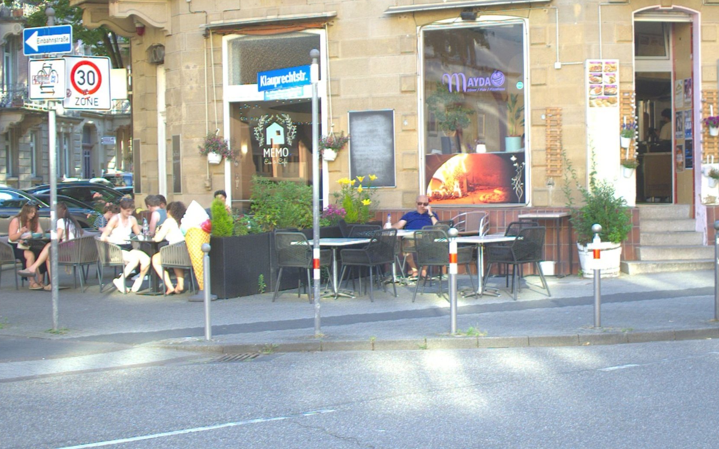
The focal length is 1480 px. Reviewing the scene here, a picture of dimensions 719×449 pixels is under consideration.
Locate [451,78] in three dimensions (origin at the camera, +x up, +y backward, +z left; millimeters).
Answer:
(2422, -24657, -1533)

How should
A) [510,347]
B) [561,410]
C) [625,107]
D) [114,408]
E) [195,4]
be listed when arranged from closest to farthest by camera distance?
[561,410] → [114,408] → [510,347] → [625,107] → [195,4]

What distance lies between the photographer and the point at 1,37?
57848 millimetres

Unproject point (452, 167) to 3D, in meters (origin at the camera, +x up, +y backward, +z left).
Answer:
(0.85, -22.43, -1.42)

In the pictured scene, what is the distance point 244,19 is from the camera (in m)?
24.0

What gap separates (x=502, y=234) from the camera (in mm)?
21808

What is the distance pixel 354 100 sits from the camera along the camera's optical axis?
75.8ft

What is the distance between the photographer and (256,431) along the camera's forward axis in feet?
31.0

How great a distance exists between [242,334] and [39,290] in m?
6.93

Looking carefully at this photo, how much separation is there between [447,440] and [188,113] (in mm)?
16531

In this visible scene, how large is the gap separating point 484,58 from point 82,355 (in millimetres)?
12854

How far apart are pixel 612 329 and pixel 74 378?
211 inches

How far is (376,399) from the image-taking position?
10964 mm

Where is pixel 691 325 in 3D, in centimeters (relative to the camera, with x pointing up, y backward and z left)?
(-104, -1529, -342)

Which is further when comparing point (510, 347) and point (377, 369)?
point (510, 347)

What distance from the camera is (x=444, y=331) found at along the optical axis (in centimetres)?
1518

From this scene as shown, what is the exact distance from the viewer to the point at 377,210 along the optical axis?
21827 millimetres

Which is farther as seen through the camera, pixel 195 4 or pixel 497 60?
pixel 497 60

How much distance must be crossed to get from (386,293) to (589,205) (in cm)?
374

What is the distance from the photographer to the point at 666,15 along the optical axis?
2161 centimetres

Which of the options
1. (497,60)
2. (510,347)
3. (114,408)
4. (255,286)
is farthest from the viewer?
(497,60)

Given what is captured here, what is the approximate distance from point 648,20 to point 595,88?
1.28 m

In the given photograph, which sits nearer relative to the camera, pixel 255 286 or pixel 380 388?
pixel 380 388
